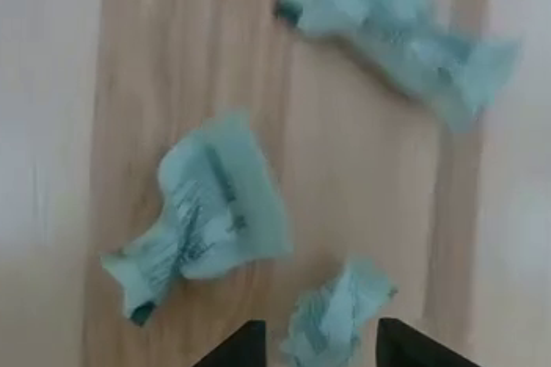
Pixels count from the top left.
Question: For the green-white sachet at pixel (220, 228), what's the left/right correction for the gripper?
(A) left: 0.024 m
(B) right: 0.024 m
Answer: (A)

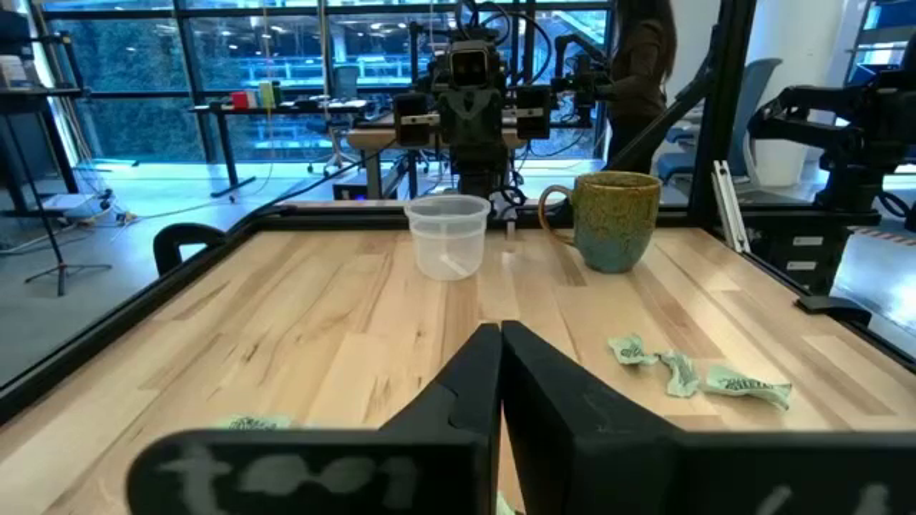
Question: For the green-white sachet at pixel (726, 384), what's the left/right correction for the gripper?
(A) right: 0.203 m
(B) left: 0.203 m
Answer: (A)

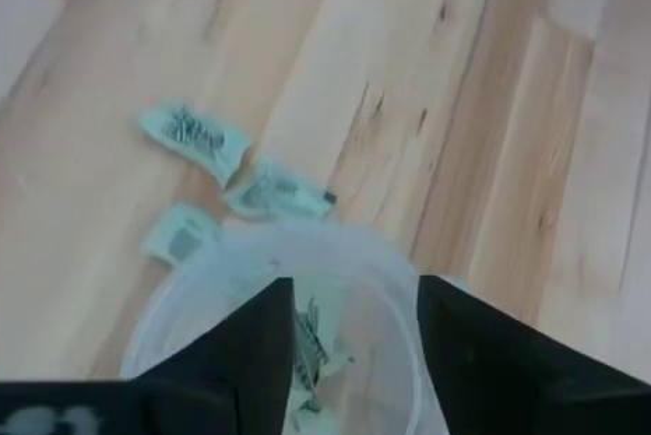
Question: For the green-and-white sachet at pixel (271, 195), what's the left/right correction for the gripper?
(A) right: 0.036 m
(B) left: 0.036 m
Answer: (B)

